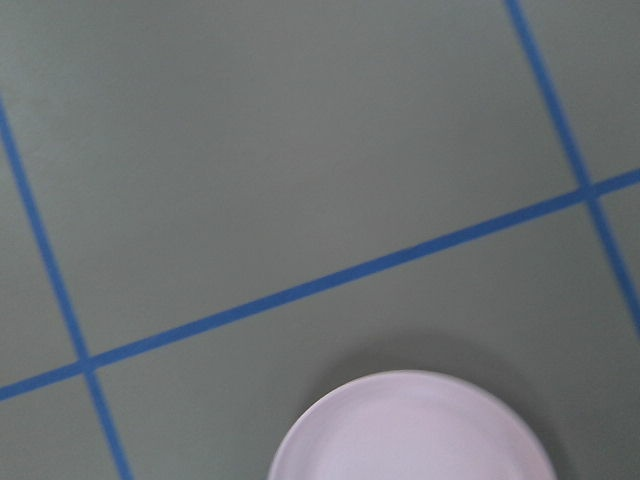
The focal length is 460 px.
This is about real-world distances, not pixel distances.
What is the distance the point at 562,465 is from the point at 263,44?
1.249ft

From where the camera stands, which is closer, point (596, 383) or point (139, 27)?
point (596, 383)

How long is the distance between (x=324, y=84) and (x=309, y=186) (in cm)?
7.8

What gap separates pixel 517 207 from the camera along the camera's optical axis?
0.34 metres

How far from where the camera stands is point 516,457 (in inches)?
12.67

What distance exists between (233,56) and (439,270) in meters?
0.23

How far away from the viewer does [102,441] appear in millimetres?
360

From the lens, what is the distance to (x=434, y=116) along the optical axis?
344mm

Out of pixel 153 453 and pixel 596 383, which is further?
pixel 153 453

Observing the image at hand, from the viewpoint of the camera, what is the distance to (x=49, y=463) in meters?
0.36

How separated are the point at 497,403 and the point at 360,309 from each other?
112 mm

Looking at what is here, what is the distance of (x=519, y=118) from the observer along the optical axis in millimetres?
339

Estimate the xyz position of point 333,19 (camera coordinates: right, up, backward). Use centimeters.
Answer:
(1.0, 16.9, -35.1)

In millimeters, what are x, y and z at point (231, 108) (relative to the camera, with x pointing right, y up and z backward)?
(-68, 102, -356)

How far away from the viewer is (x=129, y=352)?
35.9cm

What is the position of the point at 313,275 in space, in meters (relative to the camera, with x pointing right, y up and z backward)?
(-0.005, -0.025, -0.350)

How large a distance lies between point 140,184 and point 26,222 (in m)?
0.10

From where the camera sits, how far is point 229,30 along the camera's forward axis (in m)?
0.36

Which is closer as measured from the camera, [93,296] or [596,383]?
[596,383]

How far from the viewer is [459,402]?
1.069 ft

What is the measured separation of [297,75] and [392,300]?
18.4cm
